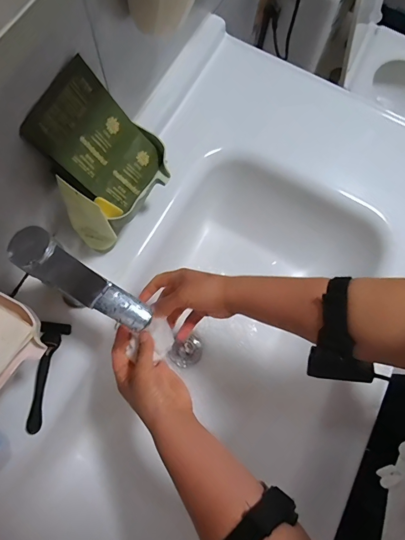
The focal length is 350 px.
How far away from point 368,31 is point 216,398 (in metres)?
1.246

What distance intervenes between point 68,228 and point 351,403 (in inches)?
18.04

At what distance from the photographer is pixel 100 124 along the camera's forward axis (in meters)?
0.395

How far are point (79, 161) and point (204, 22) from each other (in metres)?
0.404

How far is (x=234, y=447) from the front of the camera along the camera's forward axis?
56.7cm

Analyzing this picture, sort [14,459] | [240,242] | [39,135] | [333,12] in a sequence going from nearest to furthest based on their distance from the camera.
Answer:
1. [39,135]
2. [14,459]
3. [240,242]
4. [333,12]

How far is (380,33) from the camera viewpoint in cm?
113.7

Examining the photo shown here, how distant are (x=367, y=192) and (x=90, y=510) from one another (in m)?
0.775

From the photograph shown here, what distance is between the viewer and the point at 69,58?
0.351 metres

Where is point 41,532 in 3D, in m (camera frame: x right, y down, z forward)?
(-0.204, 0.330, 0.446)

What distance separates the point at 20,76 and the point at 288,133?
1.813ft

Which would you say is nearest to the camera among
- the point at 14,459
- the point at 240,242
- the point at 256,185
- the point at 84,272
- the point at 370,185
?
the point at 84,272

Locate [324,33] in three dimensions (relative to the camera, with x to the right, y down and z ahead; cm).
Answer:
(30.6, -59.2, 88.6)

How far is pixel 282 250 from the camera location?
2.152ft

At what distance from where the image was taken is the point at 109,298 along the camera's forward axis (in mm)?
374

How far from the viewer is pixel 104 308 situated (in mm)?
372

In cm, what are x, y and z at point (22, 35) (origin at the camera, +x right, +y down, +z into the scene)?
(-15.8, -20.4, 30.9)

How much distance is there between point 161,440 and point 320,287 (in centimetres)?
22.8

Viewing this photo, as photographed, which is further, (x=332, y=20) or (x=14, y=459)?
(x=332, y=20)

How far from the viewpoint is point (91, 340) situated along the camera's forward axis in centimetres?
49.1

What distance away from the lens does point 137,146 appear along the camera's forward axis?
0.438 m

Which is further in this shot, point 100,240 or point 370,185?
point 370,185

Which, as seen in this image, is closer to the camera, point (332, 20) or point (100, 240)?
point (100, 240)
